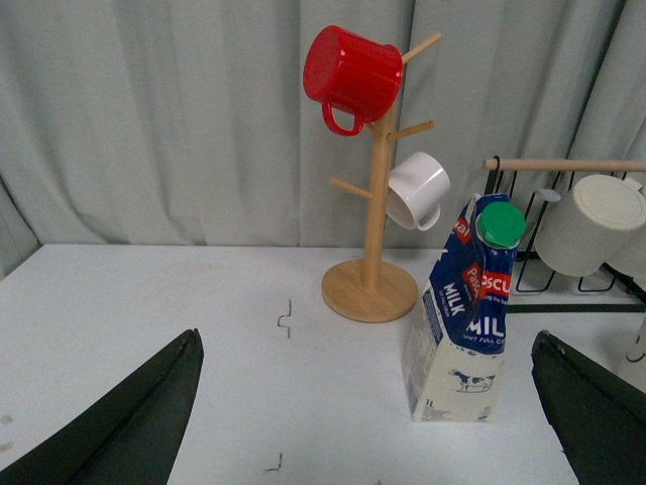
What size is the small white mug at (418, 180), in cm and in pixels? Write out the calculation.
Actual span ≈ 9.0 cm
Edge pixels: (403, 226), (428, 155)
Span in pixels = √((428 - 403)² + (226 - 155)²) = 75 px
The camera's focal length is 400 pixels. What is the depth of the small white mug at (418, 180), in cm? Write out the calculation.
Distance = focal length · actual span / span in pixels = 400 · 9.0 / 75 = 48.0 cm
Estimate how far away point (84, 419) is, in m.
0.07
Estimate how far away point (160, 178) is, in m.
0.54
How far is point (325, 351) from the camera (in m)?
0.45
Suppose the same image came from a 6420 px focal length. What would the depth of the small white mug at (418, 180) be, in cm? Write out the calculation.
Distance = focal length · actual span / span in pixels = 6420 · 9.0 / 75 = 770.4 cm
